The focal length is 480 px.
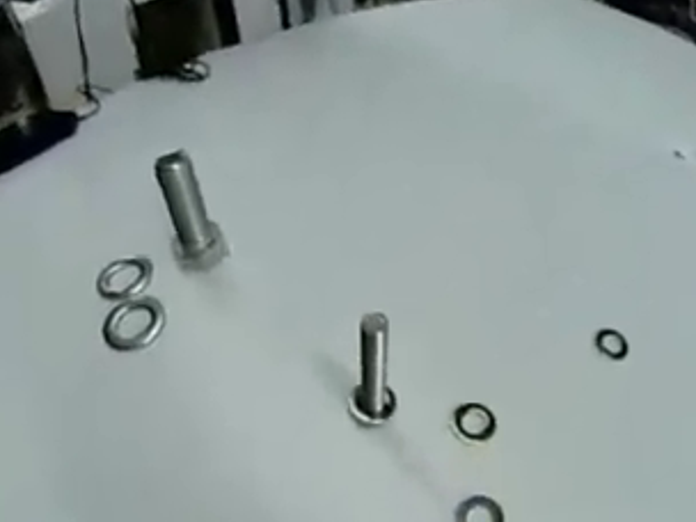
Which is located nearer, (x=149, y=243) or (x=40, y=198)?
(x=149, y=243)

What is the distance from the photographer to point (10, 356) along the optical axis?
0.752 feet

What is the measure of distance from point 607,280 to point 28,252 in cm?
38.2

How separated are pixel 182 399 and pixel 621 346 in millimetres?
218

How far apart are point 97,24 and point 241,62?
1.556 metres

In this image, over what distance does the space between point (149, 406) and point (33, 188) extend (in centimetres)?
28.4

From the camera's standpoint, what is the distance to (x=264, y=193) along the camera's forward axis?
31.8cm

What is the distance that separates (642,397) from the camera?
196mm

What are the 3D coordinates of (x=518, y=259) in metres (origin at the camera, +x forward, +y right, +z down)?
(0.264, 0.096, -0.003)

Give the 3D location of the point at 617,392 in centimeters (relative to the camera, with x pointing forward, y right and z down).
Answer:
(19.8, 12.9, 5.7)

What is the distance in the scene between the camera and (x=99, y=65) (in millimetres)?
1700

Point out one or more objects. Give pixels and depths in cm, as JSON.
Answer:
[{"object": "small silver washer", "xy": [479, 518], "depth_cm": 16.2}, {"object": "slim upright threaded stud", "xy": [372, 367], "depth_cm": 16.7}]

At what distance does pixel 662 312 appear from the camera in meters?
0.232

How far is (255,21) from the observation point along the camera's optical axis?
6.179 feet

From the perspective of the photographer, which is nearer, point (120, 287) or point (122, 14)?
point (120, 287)

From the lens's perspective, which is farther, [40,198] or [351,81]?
[351,81]

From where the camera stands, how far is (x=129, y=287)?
0.260 meters

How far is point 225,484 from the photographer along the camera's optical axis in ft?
0.577
